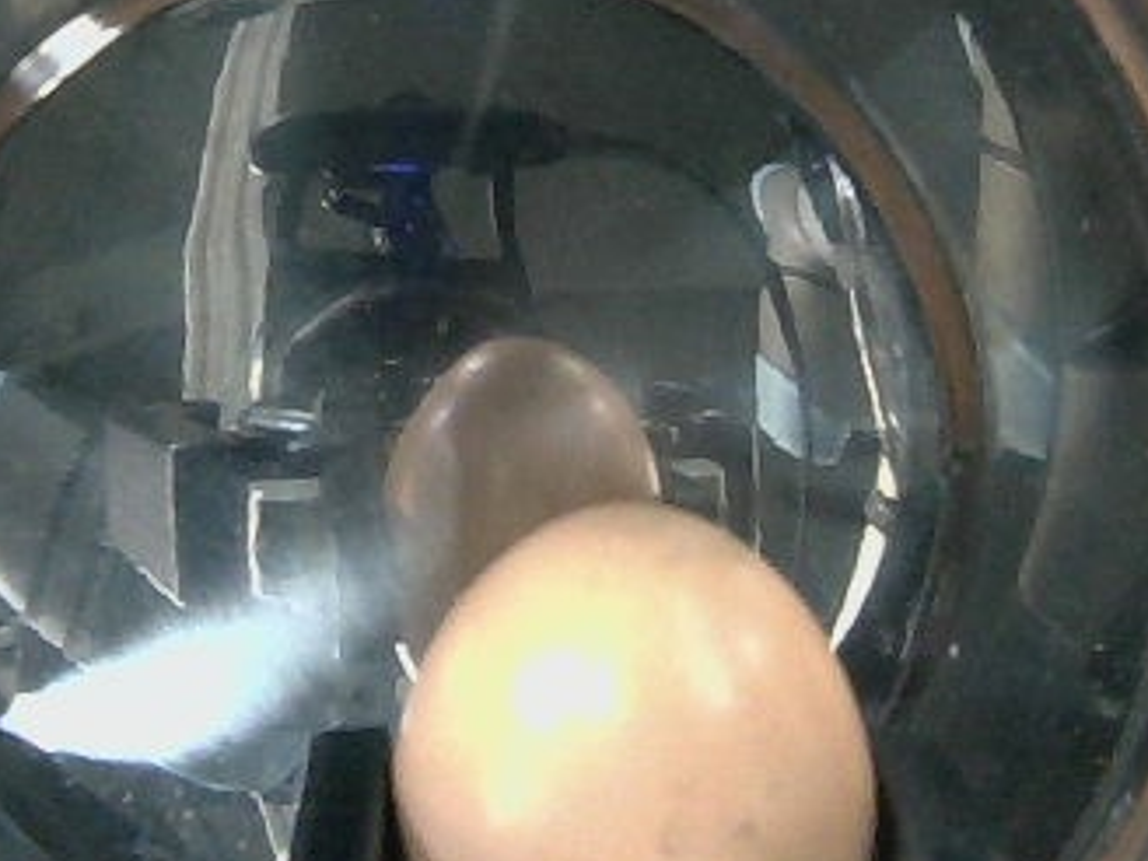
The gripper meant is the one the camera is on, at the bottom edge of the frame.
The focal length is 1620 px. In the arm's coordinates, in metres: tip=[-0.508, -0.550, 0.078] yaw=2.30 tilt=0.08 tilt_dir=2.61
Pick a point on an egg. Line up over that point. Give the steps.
Egg: at (631, 754)
Spot straight below the gripper: (621, 824)
Gap right in the image ≈ -0.004 m
Gap up in the image ≈ 0.020 m
Image right, in the arm's axes = (cos(yaw), sin(yaw)) = (cos(2.30), sin(2.30)) = (-0.666, 0.746)
Image up, in the arm's axes = (-sin(yaw), cos(yaw)) = (-0.746, -0.666)
Move = gap right × image right + gap up × image up = -0.004 × (-0.666, 0.746) + 0.020 × (-0.746, -0.666) = (-0.012, -0.016) m
Target = tip + move = (-0.508, -0.550) + (-0.012, -0.016) = (-0.520, -0.566) m
Length of the move = √((-0.012)² + (-0.016)²) = 0.02000 m
Lined up to begin with (within 0.02 m)? 0.02000 ≥ 0.02, so no
